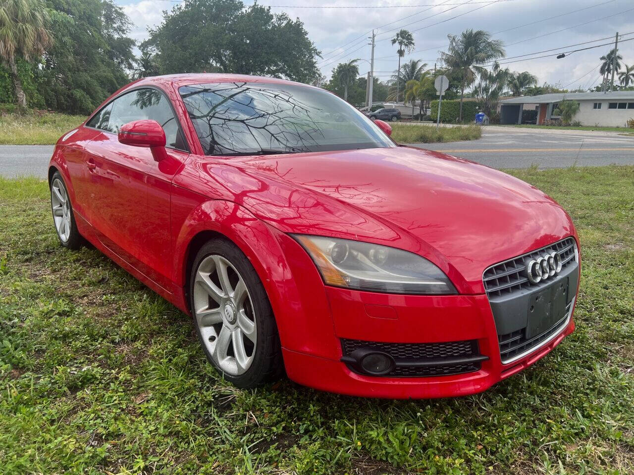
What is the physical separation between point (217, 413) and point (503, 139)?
2161cm

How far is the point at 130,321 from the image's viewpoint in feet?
8.73

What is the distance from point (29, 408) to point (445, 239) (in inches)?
70.2

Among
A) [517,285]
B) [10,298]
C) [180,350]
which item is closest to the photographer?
[517,285]

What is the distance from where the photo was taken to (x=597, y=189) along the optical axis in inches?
281

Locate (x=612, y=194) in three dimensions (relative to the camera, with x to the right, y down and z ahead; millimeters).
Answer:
(4229, -613, 6680)

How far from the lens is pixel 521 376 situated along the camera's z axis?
7.18 ft

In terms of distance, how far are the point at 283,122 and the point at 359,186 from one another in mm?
892

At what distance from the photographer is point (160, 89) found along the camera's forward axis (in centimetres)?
286

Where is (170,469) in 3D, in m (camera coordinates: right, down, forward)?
(-0.51, 0.82, 1.64)

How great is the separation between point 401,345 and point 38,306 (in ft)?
7.62

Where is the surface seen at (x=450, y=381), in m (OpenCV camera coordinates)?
(0.49, 0.53, 1.71)

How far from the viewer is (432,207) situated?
1871 mm

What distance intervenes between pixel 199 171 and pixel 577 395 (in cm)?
198

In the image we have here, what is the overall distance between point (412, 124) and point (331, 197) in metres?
23.2

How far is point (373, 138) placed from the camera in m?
3.04

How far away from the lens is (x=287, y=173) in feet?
6.77

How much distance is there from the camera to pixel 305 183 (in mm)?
1949

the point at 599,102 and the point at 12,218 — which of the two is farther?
the point at 599,102

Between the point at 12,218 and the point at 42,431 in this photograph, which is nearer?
the point at 42,431

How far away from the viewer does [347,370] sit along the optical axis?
170 centimetres

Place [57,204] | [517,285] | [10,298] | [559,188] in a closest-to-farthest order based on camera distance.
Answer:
[517,285] < [10,298] < [57,204] < [559,188]

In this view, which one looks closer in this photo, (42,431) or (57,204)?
(42,431)
